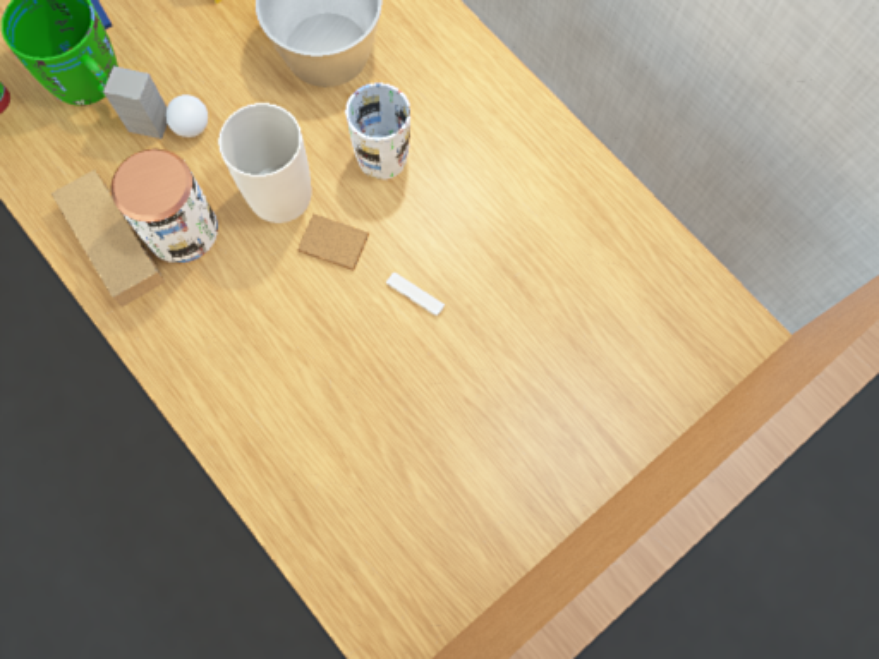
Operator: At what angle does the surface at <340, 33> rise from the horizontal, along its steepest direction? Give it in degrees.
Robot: 0
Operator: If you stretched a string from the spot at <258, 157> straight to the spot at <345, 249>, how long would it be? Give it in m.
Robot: 0.133
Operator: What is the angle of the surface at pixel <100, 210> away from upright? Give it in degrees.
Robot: 90
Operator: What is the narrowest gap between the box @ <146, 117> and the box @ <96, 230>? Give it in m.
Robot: 0.063
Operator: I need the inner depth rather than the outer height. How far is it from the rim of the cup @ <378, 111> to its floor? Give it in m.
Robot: 0.087
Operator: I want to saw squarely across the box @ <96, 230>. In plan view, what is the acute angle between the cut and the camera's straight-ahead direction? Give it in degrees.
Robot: 56
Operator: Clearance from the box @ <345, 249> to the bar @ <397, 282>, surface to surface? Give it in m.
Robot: 0.037
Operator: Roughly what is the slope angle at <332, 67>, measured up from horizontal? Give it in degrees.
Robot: 78
